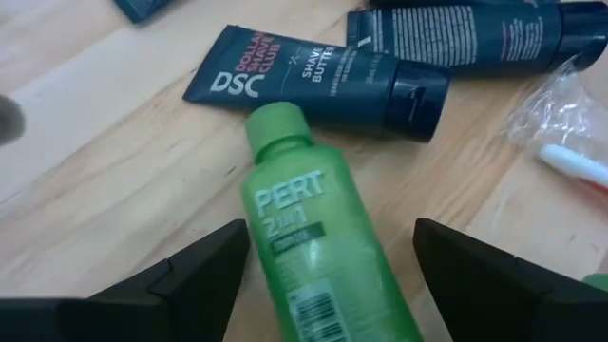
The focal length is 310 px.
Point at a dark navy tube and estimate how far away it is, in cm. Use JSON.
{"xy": [362, 91], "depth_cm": 10.6}
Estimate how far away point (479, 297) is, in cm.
7.4
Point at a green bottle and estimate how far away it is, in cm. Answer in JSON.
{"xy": [313, 217], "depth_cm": 8.3}
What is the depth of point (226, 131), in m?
0.121
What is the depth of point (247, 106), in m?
0.121
